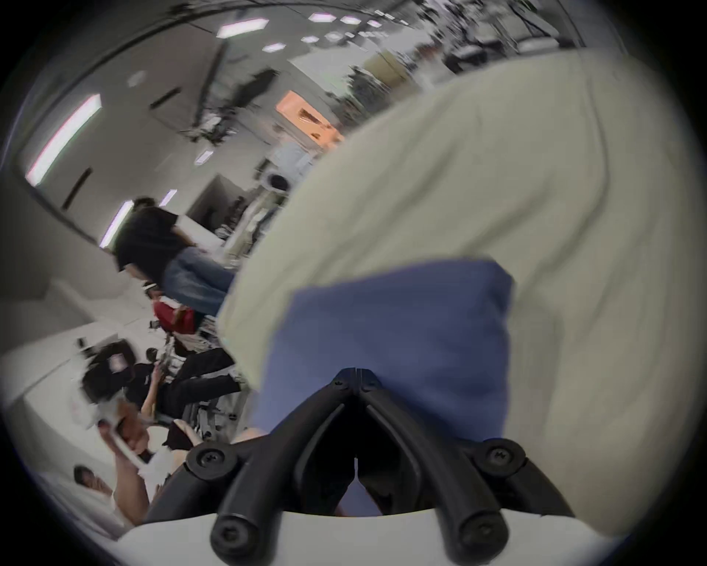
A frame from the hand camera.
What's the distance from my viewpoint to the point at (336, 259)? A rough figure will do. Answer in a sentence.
The depth is 31 centimeters.
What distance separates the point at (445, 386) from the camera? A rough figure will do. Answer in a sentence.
That's 11 centimeters.
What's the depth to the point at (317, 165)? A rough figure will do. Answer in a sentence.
I'd estimate 104 centimeters.
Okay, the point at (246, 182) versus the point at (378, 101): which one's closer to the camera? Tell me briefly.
Going with the point at (378, 101).
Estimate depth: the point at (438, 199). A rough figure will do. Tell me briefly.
Maybe 22 centimeters.
